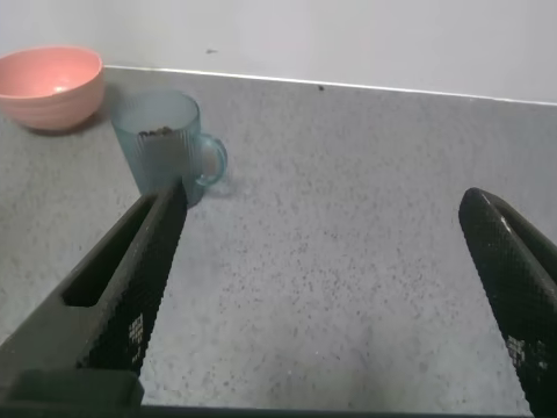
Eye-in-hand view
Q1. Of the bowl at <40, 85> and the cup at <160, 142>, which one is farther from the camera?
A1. Of the cup at <160, 142> and the bowl at <40, 85>, the more remote from the camera is the bowl.

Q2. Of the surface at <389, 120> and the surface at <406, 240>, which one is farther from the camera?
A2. Of the surface at <406, 240> and the surface at <389, 120>, the more remote from the camera is the surface at <389, 120>.

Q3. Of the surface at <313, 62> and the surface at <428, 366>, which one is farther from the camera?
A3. Of the surface at <428, 366> and the surface at <313, 62>, the more remote from the camera is the surface at <313, 62>.

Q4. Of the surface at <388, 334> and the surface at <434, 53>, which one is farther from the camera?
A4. Of the surface at <434, 53> and the surface at <388, 334>, the more remote from the camera is the surface at <434, 53>.

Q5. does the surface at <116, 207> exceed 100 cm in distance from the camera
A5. no

